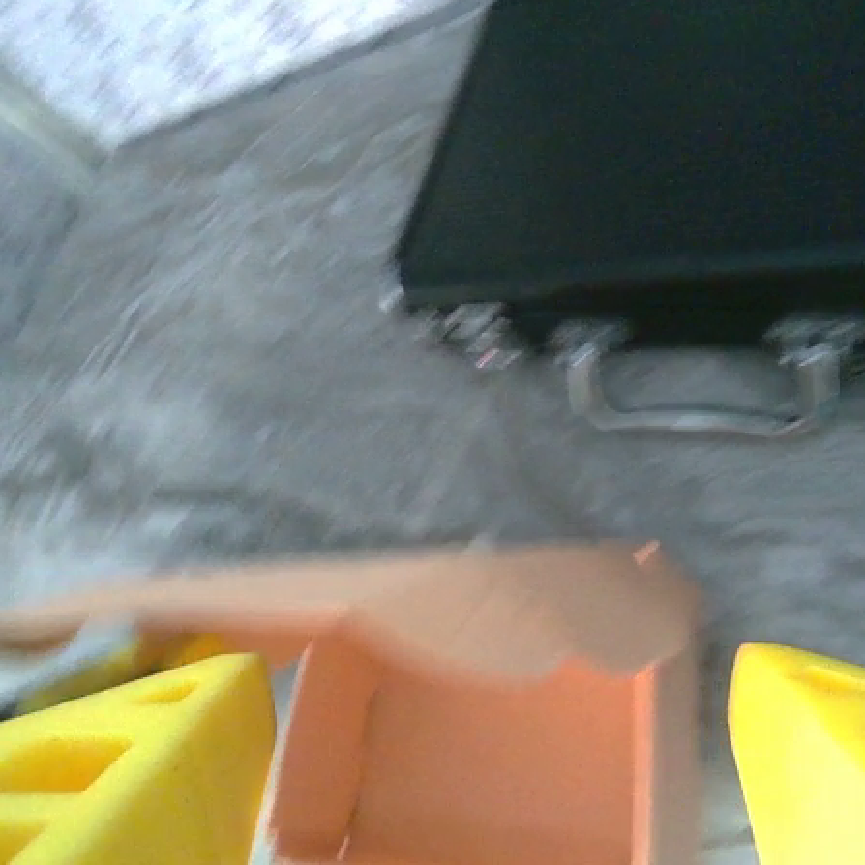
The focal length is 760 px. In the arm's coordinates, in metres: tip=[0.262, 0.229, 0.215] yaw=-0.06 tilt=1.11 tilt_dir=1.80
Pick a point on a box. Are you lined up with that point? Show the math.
Box: pixel (473, 767)
Where the gripper would land if it went straight down: (814, 813)
Gap right in the image ~ -0.114 m
Gap up in the image ~ 0.021 m
Image right, in the arm's axes = (cos(yaw), sin(yaw)) = (cos(-0.06), sin(-0.06)) = (0.998, -0.060)
Image up, in the arm's axes = (-sin(yaw), cos(yaw)) = (0.060, 0.998)
Move = gap right * image right + gap up * image up = -0.114 * (0.998, -0.060) + 0.021 * (0.060, 0.998) = (-0.113, 0.028) m
Target = tip + move = (0.262, 0.229) + (-0.113, 0.028) = (0.149, 0.257) m
Length of the move = sqrt((-0.113)**2 + 0.028**2) = 0.116 m
Lined up (within 0.02 m)? 0.116 >= 0.02, so no
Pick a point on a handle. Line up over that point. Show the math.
Handle: pixel (705, 391)
Where the gripper would land if it went straight down: (814, 813)
Gap right in the image ~ -0.006 m
Gap up in the image ~ 0.160 m
Image right, in the arm's axes = (cos(yaw), sin(yaw)) = (cos(-0.06), sin(-0.06)) = (0.998, -0.060)
Image up, in the arm's axes = (-sin(yaw), cos(yaw)) = (0.060, 0.998)
Move = gap right * image right + gap up * image up = -0.006 * (0.998, -0.060) + 0.160 * (0.060, 0.998) = (0.004, 0.160) m
Target = tip + move = (0.262, 0.229) + (0.004, 0.160) = (0.266, 0.389) m
Length of the move = sqrt(0.004**2 + 0.160**2) = 0.160 m
Lined up before moving (within 0.02 m)? 0.160 >= 0.02, so no
